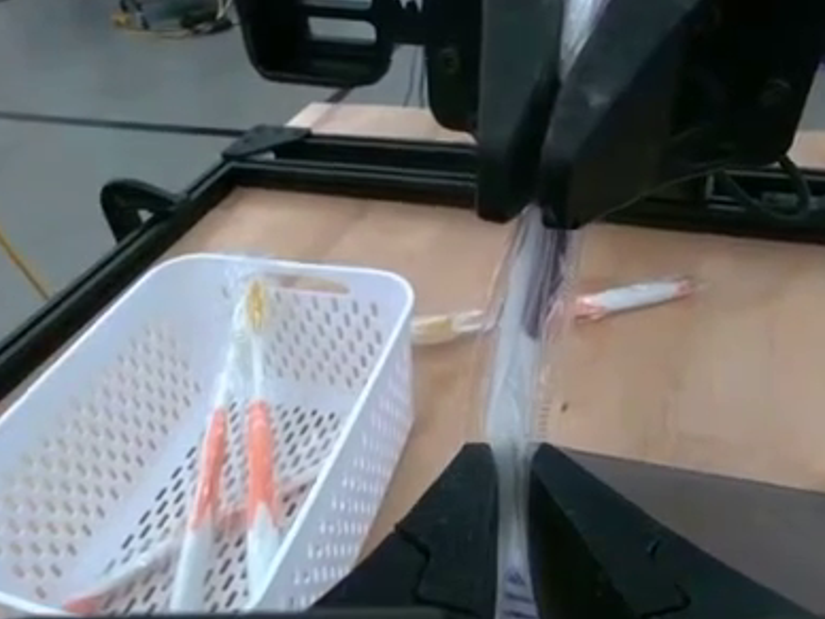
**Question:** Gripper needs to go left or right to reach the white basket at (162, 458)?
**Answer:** left

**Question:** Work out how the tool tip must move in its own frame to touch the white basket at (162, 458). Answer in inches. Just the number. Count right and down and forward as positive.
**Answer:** (-6.2, 4.9, 8.9)

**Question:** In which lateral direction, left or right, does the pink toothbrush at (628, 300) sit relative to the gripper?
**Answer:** right

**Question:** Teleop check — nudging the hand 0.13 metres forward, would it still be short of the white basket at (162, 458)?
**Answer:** Yes

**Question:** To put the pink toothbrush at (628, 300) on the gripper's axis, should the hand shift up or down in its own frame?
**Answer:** down

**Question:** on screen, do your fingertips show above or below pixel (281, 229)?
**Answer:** Below

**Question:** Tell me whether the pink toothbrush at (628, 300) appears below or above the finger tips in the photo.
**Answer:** Above

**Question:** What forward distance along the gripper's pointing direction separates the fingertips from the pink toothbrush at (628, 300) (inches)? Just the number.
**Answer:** 12.2

